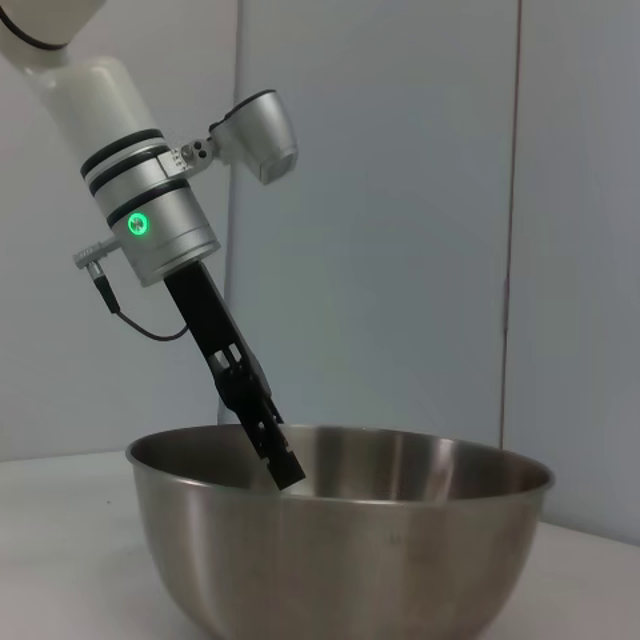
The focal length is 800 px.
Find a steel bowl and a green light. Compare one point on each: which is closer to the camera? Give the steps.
Steel bowl: at (402, 540), depth ≈ 32.6 cm
Green light: at (138, 223), depth ≈ 44.6 cm
Compare the depths: 32.6 < 44.6
Closer: steel bowl
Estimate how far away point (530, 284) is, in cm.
69.8
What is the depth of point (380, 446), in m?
0.519
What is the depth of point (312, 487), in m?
0.521
